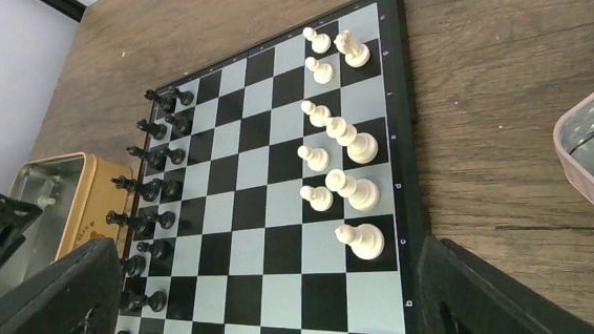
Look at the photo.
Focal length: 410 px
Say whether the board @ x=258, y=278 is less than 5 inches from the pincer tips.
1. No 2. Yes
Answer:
1
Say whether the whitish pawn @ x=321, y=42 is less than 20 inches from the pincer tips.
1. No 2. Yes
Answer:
2
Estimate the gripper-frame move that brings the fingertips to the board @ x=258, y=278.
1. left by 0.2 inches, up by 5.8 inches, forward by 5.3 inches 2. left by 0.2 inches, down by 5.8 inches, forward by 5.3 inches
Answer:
2
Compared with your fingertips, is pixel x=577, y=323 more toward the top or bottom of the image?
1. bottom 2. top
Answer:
1
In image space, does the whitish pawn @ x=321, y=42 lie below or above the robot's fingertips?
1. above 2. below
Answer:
1
